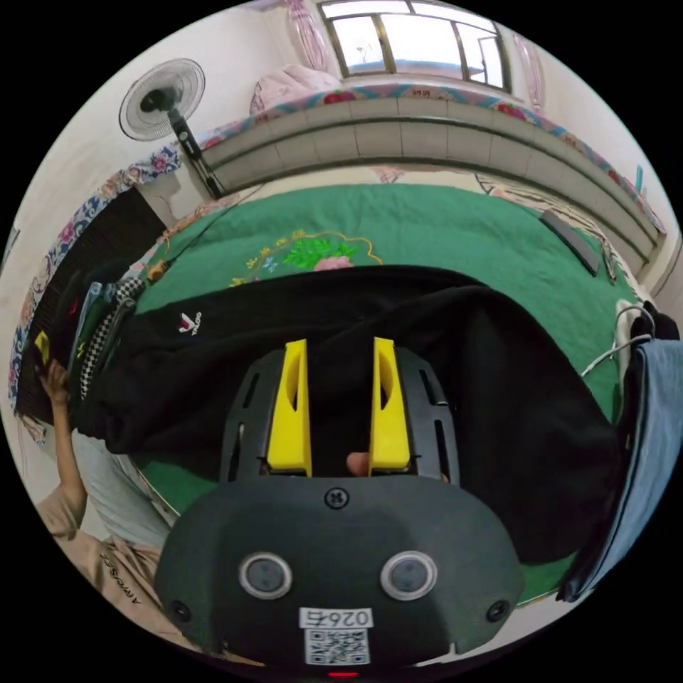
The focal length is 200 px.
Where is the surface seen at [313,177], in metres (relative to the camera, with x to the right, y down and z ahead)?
(-0.126, -0.727, 0.673)

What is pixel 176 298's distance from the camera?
48.4 centimetres

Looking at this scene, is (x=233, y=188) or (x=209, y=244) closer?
(x=209, y=244)

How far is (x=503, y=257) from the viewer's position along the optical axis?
306 millimetres

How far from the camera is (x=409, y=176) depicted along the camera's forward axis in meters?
0.541

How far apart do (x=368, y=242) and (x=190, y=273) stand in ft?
1.910

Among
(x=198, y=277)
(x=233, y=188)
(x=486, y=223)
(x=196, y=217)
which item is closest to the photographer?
(x=486, y=223)

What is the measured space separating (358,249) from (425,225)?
0.170 meters

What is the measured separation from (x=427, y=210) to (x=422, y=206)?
0.91 inches

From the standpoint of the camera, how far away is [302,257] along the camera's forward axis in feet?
1.346

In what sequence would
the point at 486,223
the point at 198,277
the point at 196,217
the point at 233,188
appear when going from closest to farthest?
the point at 486,223
the point at 198,277
the point at 196,217
the point at 233,188

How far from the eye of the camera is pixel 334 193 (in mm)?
514

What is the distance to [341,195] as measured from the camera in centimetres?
50.0

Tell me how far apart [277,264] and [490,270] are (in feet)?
1.468

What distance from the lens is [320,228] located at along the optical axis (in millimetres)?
447

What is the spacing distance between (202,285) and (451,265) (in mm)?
616

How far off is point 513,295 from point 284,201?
0.705 metres

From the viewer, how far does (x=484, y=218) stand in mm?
358

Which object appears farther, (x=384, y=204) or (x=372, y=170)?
(x=372, y=170)

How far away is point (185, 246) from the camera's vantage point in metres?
0.645

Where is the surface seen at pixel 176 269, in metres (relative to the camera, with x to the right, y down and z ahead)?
(-0.646, -0.297, 0.579)

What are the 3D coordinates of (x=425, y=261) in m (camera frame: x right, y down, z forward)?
(0.154, -0.158, 0.332)

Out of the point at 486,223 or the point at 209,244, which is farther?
the point at 209,244
